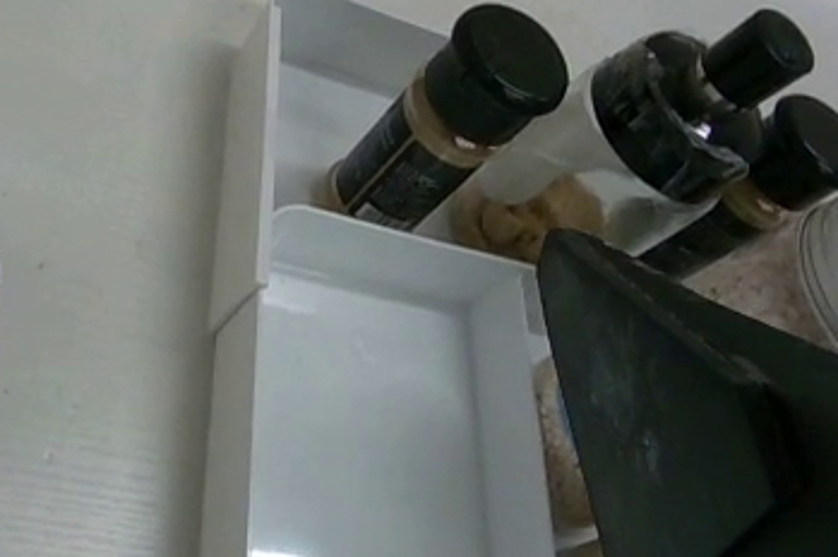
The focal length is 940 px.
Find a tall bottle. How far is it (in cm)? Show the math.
Location: (649, 135)
Opposite edges: (578, 80), (703, 213)
Size in pixels = sqrt((703 - 578)^2 + (213 - 80)^2) = 183 px
True size ≈ 6.2 cm
Distance from the camera = focal length * true size / size in pixels = 940 * 6.2 / 183 = 31.8 cm
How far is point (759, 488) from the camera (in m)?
0.079
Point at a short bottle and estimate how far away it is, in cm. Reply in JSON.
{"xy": [498, 75], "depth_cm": 27.9}
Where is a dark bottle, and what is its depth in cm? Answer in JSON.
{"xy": [807, 159], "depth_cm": 33.4}
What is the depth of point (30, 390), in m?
0.278
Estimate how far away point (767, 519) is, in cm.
7.8
